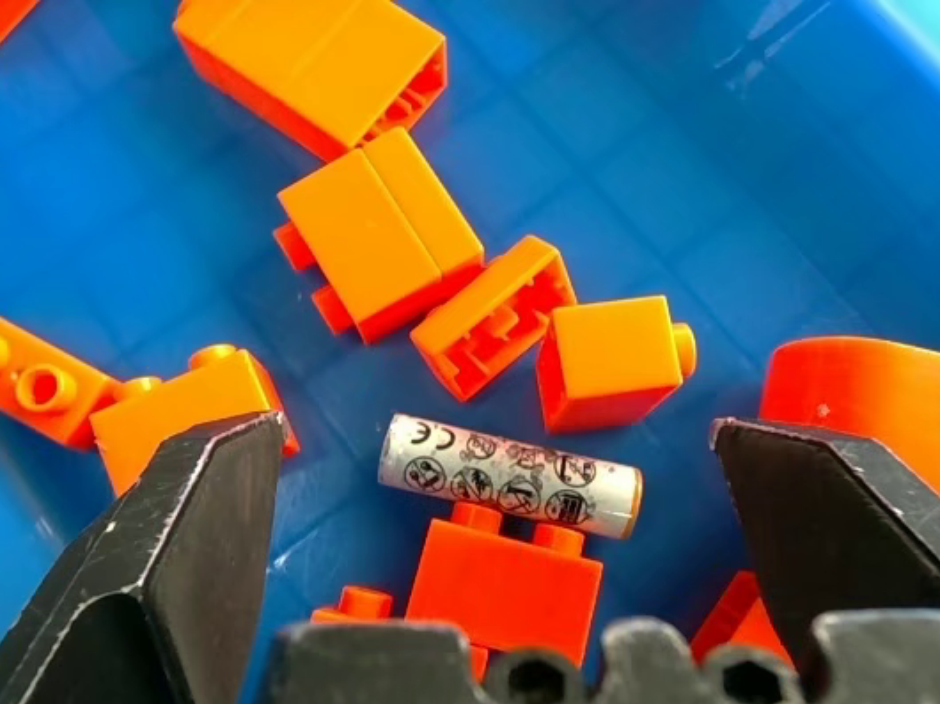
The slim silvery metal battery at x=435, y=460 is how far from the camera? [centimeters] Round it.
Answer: 13 centimeters
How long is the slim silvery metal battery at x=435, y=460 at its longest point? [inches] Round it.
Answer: 2 inches
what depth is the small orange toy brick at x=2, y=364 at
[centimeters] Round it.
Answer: 13 centimeters
